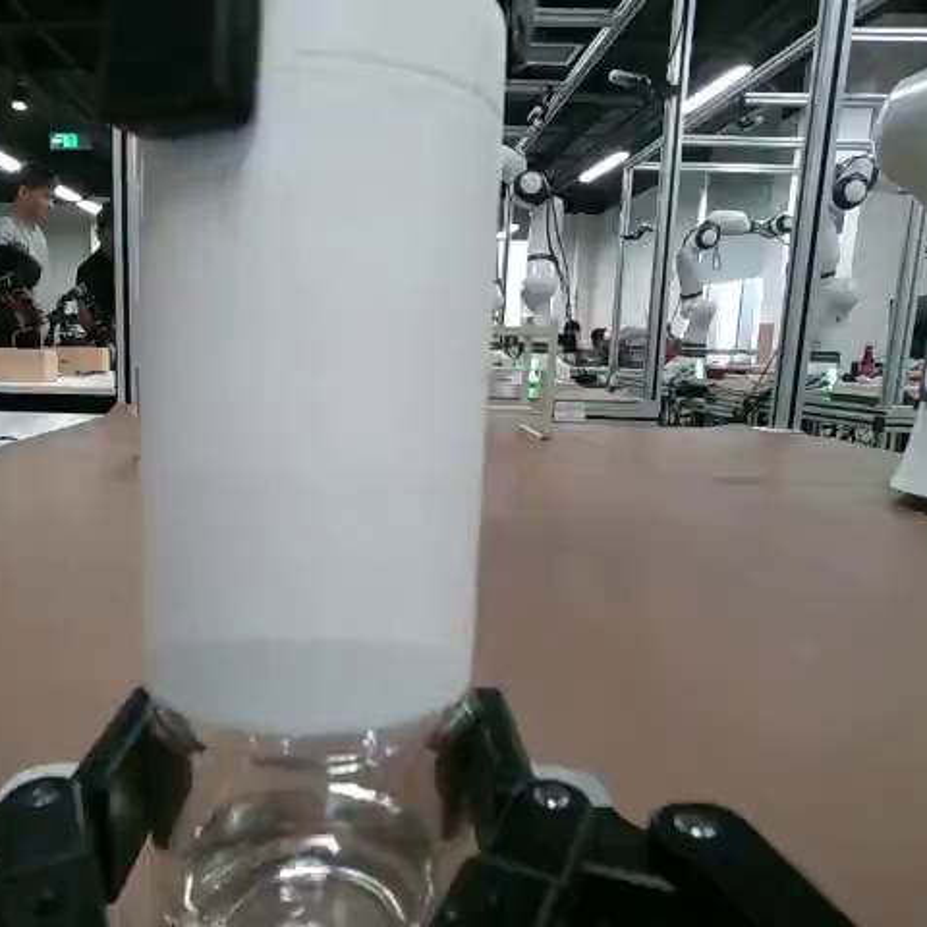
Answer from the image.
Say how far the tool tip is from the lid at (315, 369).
0.086 m
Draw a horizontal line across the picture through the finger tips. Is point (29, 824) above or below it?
below
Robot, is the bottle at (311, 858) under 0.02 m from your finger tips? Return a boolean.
false
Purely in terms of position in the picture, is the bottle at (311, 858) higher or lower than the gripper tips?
lower
